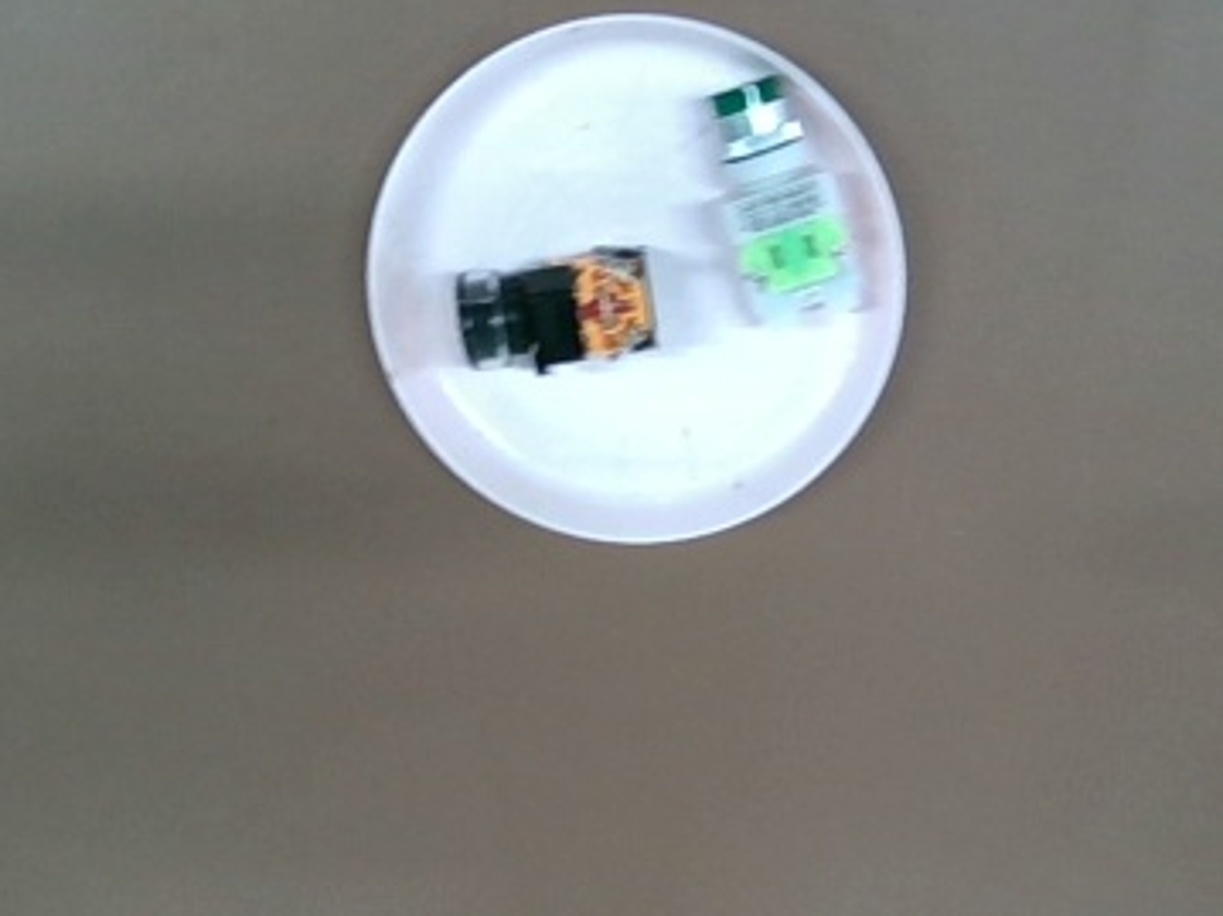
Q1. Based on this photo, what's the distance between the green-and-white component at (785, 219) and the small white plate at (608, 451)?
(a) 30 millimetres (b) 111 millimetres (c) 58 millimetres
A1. b

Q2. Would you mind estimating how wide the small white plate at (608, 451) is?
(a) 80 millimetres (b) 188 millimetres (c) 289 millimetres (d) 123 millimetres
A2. b

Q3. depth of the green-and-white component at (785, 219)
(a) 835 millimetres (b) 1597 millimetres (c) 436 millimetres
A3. c

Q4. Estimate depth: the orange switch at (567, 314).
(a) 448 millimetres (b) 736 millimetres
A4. a

